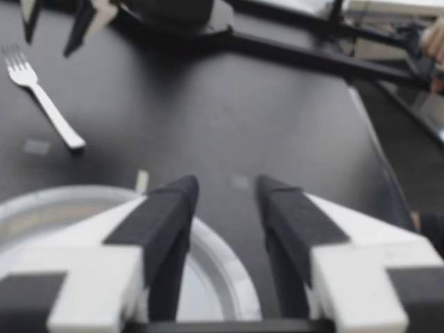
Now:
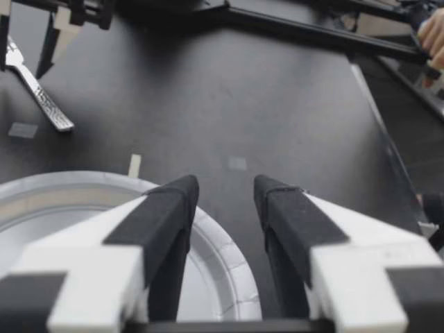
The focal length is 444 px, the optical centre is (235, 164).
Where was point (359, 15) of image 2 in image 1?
[357, 41]
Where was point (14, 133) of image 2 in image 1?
[27, 150]
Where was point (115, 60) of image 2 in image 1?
[123, 81]
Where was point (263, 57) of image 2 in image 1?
[264, 80]
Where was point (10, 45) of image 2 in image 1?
[23, 64]
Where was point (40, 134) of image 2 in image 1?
[52, 151]
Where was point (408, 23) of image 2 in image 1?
[404, 49]
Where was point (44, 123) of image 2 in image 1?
[56, 140]
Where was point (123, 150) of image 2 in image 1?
[131, 167]
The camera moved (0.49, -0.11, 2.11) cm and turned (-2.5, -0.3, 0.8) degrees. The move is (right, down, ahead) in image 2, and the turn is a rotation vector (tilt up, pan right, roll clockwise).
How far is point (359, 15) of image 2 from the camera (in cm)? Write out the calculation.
In image 1: (357, 41)
Lens distortion: small
Corrected for the turn = (357, 41) rotated by (2.5, 0.3, -0.8) degrees = (359, 18)
Shift in y = 18 − 15 = 3 px, too small to triangulate
Estimated depth ≈ 87.1 cm
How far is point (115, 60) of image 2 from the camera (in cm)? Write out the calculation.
In image 1: (123, 81)
Lens distortion: small
Corrected for the turn = (123, 81) rotated by (2.5, 0.3, -0.8) degrees = (123, 62)
Shift in x = 123 − 115 = 8 px, too small to triangulate
Estimated depth ≈ 54.6 cm
